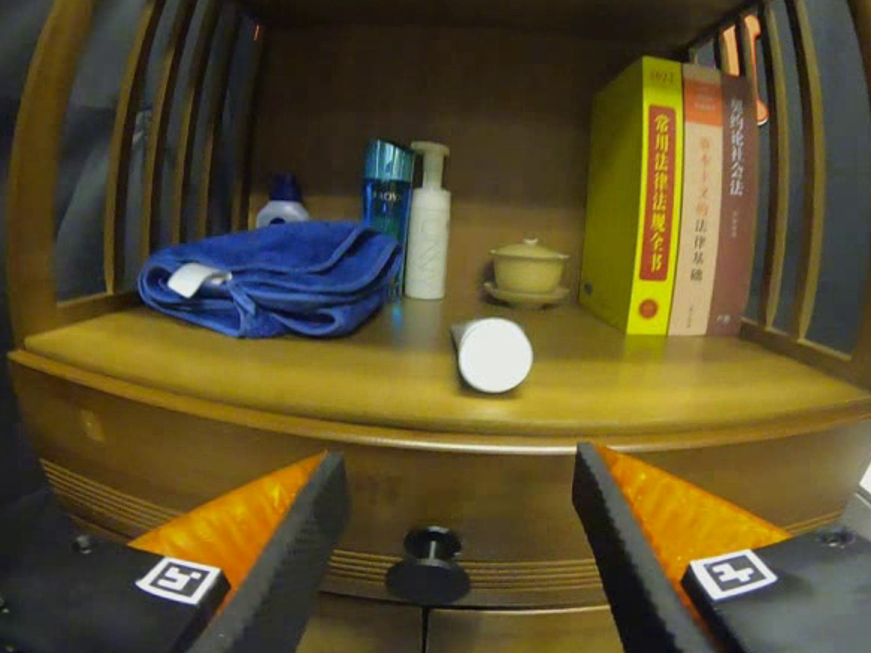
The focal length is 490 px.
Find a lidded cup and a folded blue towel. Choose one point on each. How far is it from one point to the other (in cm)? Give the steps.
Lidded cup: at (526, 271), depth ≈ 48.8 cm
Folded blue towel: at (272, 275), depth ≈ 32.8 cm
Offset across the image ≈ 19.8 cm
Depth offset = 48.8 − 32.8 = 16.0 cm
Distance = √(offset across the image² + depth offset²) = √(19.8² + 16.0²) = 25.5 cm
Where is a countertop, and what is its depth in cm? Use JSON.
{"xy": [422, 378], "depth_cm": 26.7}
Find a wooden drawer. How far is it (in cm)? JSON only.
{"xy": [451, 498], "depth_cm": 20.3}
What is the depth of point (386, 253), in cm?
40.2
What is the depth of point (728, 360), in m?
0.318
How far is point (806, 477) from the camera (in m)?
0.208
